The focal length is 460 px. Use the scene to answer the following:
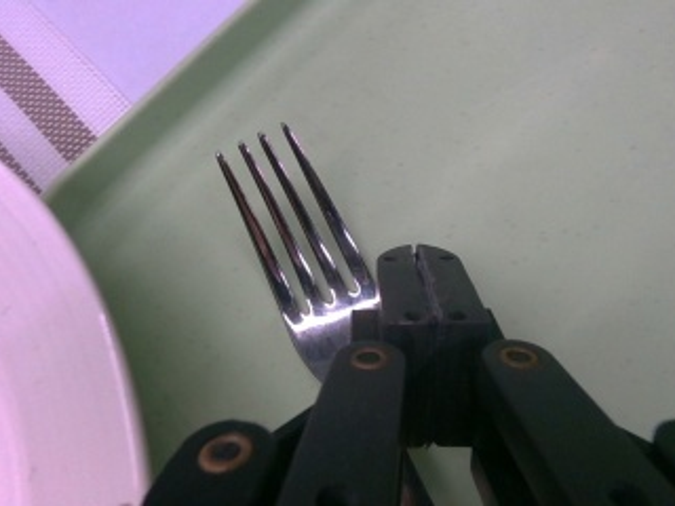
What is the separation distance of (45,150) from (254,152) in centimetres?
7.1

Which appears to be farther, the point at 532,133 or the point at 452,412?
the point at 532,133

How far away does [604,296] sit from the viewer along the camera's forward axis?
114 mm

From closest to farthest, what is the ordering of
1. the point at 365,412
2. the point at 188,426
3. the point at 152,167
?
the point at 365,412, the point at 188,426, the point at 152,167

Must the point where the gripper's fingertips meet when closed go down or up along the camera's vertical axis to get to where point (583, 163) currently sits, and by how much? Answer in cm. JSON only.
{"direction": "up", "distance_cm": 3.3}

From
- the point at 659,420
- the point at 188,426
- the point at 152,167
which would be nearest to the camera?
the point at 659,420

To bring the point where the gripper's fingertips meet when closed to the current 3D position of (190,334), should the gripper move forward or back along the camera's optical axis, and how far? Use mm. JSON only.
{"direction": "forward", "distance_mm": 20}

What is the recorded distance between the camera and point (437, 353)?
0.077 meters

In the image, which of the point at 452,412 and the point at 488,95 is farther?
the point at 488,95

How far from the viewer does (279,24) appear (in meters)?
0.149

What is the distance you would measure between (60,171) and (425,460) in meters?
0.142

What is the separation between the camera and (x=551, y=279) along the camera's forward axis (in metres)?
0.118

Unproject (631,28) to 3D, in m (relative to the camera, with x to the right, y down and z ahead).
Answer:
(0.090, -0.069, 0.132)

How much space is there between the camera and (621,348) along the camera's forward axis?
11.0 centimetres

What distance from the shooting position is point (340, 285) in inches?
4.14

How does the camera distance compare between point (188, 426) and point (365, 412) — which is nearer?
point (365, 412)

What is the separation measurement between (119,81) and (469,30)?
0.117 metres

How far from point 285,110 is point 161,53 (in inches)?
2.03

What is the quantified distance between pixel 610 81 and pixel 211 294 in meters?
0.133

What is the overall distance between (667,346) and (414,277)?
73mm

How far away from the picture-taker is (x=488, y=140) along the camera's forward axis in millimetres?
131

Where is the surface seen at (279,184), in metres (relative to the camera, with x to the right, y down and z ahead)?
(-0.017, -0.020, 0.135)

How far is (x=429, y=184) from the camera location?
13.1cm

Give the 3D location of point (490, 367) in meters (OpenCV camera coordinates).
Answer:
(0.023, 0.017, 0.066)

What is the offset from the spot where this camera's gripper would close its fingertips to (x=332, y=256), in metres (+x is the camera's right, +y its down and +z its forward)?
(-0.021, -0.007, 0.002)

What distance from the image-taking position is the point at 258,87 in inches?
5.87

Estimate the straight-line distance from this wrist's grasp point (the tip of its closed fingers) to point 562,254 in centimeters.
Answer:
4.2
